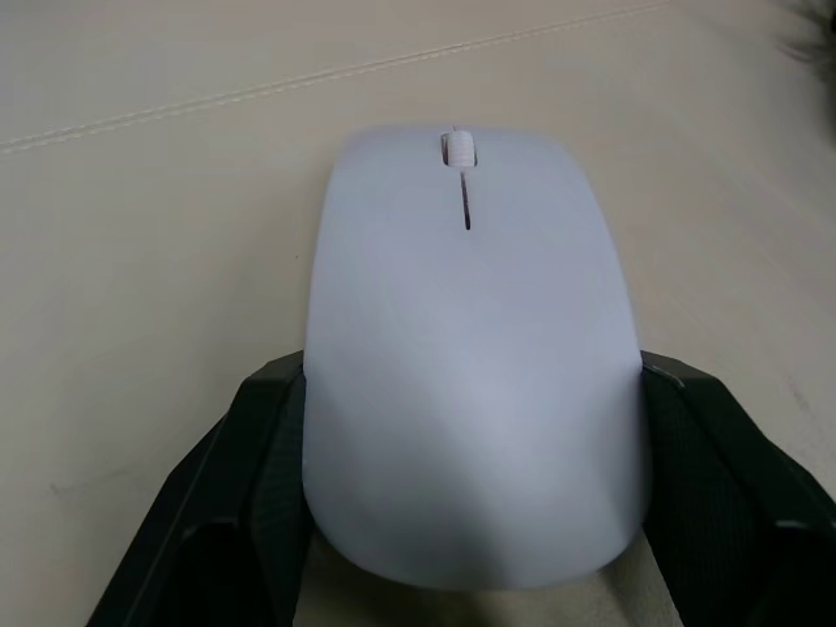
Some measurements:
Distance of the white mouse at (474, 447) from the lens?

Roughly 7.4 centimetres.

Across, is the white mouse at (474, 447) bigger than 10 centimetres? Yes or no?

No.

